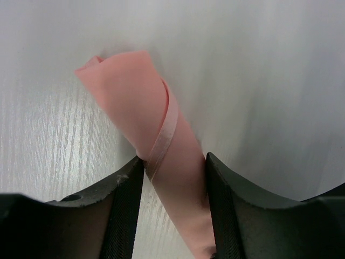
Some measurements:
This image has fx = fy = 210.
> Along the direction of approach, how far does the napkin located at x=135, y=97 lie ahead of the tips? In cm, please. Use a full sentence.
Moving straight along its axis, the tool tip reaches the level of the napkin located at x=135, y=97 after 1.4 cm.
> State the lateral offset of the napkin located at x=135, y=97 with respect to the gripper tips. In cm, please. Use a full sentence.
The side offset from the fingertips to the napkin located at x=135, y=97 works out to 2.2 cm to the left.
